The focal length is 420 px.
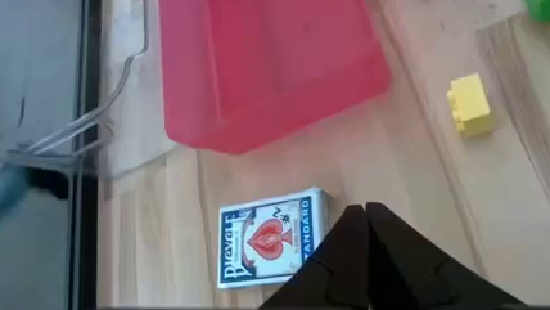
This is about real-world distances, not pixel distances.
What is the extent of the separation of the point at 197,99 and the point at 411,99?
0.639 feet

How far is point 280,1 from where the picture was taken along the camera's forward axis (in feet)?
1.385

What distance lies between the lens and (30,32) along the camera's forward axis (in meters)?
2.607

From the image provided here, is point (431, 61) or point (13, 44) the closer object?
point (431, 61)

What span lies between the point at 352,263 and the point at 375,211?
0.031 meters

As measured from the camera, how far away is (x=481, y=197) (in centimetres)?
26.8

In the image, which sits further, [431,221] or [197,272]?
[197,272]

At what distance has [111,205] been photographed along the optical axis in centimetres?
45.9

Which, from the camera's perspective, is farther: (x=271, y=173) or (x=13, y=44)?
(x=13, y=44)

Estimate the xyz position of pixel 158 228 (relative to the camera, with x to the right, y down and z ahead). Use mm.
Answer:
(-109, 70, 415)

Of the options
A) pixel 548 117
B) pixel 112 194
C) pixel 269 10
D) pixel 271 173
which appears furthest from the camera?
pixel 112 194

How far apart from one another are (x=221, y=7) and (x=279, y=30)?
0.092 meters

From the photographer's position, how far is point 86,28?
56.2 centimetres

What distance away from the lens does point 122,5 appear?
566mm

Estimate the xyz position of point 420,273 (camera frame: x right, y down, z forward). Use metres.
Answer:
(0.024, 0.019, 0.066)

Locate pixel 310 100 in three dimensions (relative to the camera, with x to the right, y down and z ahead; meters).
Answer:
(0.028, -0.042, 0.321)

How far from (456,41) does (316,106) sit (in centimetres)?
12.2

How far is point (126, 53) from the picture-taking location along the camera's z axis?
52.8cm

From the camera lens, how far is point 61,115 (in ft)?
1.701

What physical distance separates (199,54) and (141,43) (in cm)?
12.6

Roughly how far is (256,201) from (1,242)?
223.4 cm

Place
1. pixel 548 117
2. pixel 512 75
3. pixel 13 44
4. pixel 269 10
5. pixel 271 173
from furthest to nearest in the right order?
1. pixel 13 44
2. pixel 269 10
3. pixel 271 173
4. pixel 512 75
5. pixel 548 117

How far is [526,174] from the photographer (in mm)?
257
